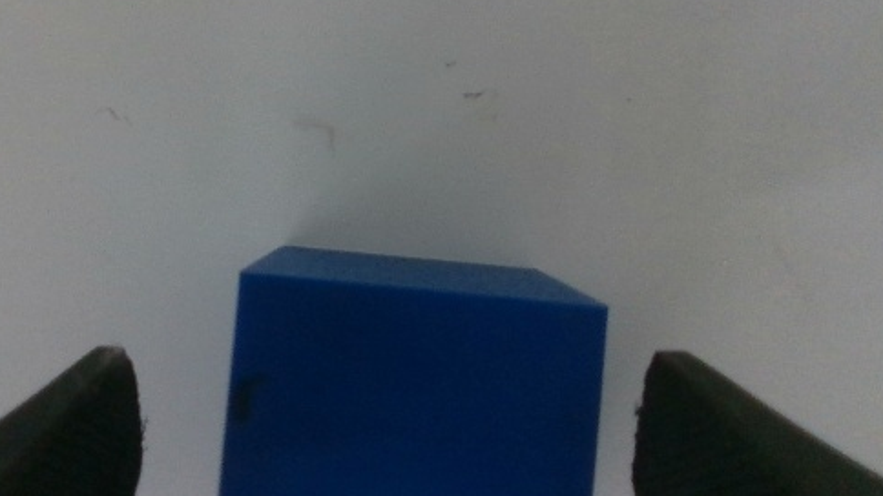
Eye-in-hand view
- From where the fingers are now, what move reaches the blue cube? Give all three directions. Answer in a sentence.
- The blue cube is 0.5 centimeters to the right, 0.9 centimeters up and 0.1 centimeters back.
